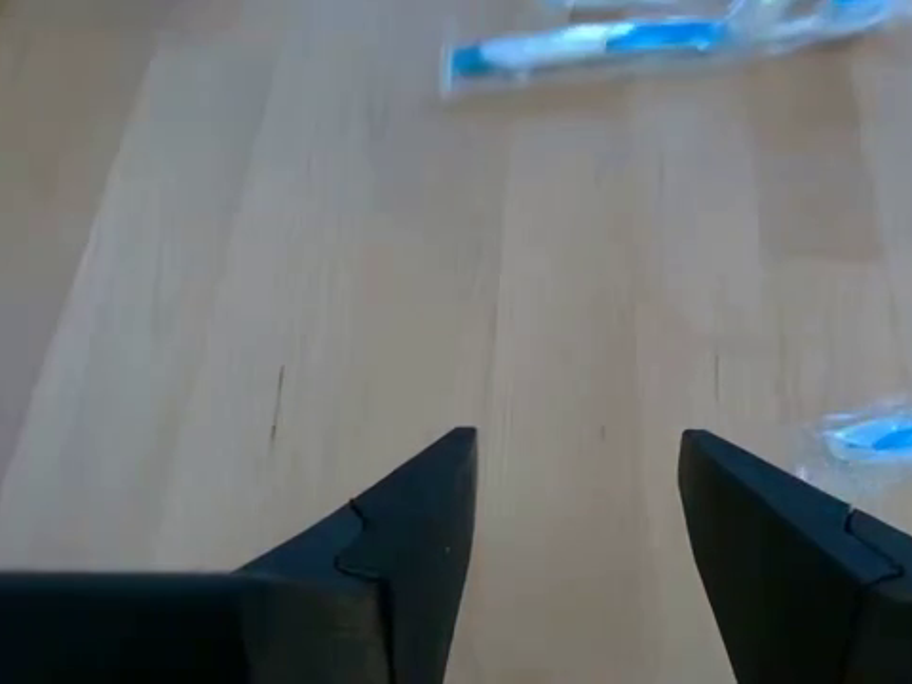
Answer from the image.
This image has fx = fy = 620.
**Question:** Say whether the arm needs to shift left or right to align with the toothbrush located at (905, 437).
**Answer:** right

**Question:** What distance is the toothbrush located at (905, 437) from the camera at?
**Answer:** 19.9 cm

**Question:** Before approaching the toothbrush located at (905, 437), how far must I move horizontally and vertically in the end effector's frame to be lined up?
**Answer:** 11.5 cm right, 4.0 cm down

